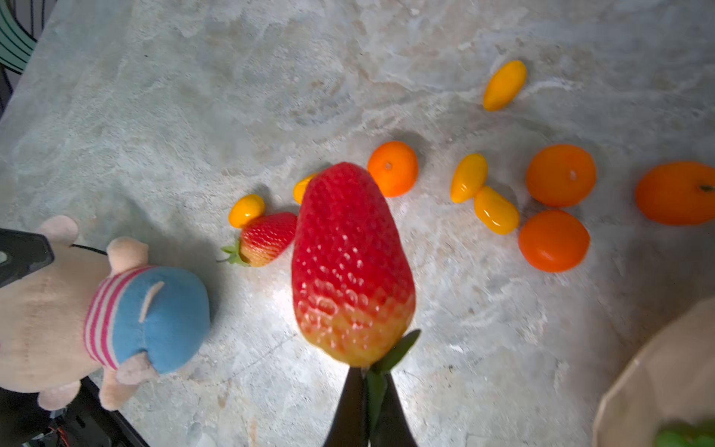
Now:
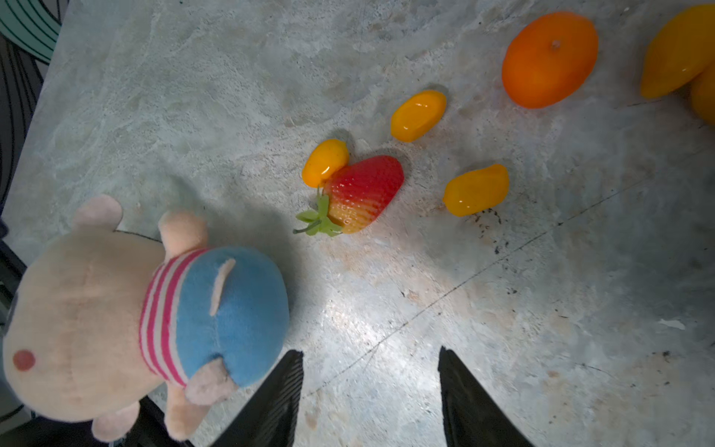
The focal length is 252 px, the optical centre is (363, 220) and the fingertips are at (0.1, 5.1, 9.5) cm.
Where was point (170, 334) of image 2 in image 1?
[108, 332]
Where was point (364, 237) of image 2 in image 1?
[272, 268]
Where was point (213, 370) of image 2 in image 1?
[138, 360]
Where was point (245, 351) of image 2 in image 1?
[165, 348]
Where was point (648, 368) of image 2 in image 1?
[440, 376]
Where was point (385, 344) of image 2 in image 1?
[280, 348]
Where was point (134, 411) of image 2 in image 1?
[75, 388]
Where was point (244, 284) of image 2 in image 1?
[169, 300]
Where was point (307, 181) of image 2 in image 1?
[231, 223]
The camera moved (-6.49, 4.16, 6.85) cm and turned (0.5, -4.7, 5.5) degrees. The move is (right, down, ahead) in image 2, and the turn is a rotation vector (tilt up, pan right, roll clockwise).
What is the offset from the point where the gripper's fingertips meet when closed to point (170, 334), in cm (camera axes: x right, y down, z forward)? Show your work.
Same point in image 1: (108, 332)
Lens distortion: small, but non-square pixels can throw off triangulation
Depth by eye: about 14.1 cm
Right of the camera: about -10.9 cm
Down from the camera: about 6.0 cm
From the fingertips = (right, down, depth) - fingertips = (-10.9, 6.0, 14.1) - (0.1, 5.1, 9.5) = (-11.0, 0.9, 4.6) cm
Is that point where the fingertips would close? no
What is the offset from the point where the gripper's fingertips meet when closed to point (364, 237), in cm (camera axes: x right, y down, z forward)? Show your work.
Same point in image 1: (272, 268)
Lens distortion: small
Corrected for the turn = (272, 268) rotated by (-0.5, 4.7, -5.5) degrees = (300, 276)
Disparity in x = 300 - 364 = -64 px
Pixels from centre = 300 - 363 = -63 px
Depth = (focal length * move right - pixels from centre * move ahead) / disparity = (252 * (-6.49) - (-63) * 6.85) / (-64) = (-1635.48 - (-431.55)) / (-64) = -1203.93 / (-64) = 18.8 cm
Right of the camera = (x - centre x) * depth / focal length = (364 - 363) * 18.8 / 252 = 0.1 cm
Down from the camera = (y - centre y) * depth / focal length = (237 - 220) * 18.8 / 252 = 1.3 cm
From the fingertips = (right, down, depth) - fingertips = (0.1, 1.3, 18.8) - (0.1, 5.1, 9.5) = (0.0, -3.8, 9.3) cm
Is that point where the fingertips would close? no
